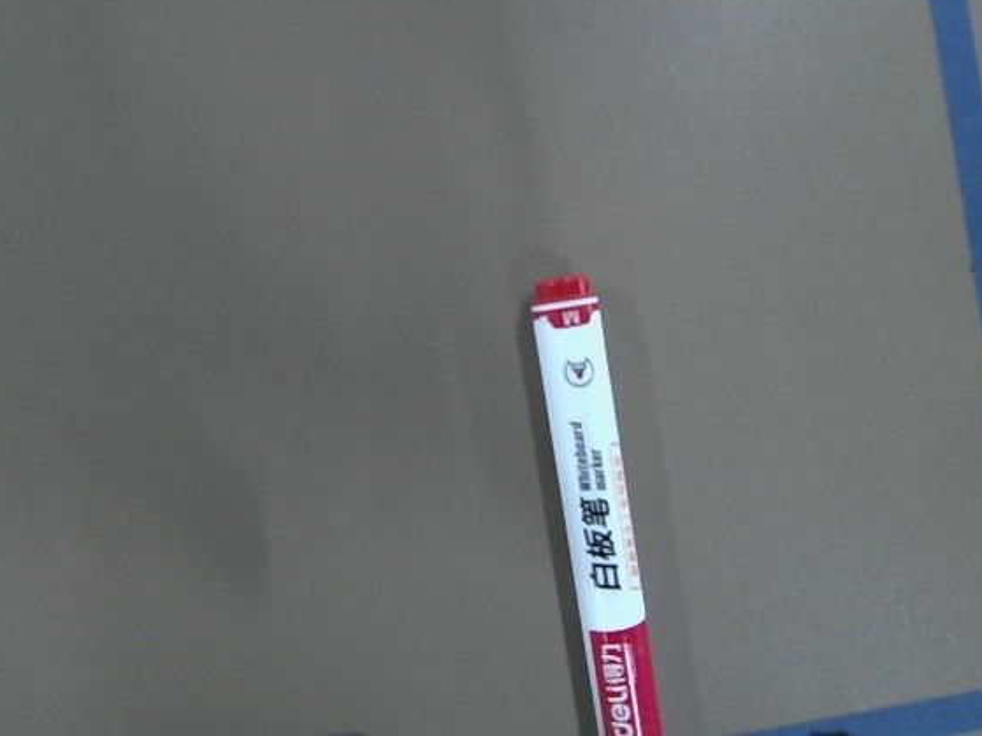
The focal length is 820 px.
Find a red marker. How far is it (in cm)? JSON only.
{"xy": [566, 306], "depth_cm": 18.1}
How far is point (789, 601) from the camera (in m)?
0.199
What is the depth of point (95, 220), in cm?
19.1
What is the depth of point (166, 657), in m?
0.191
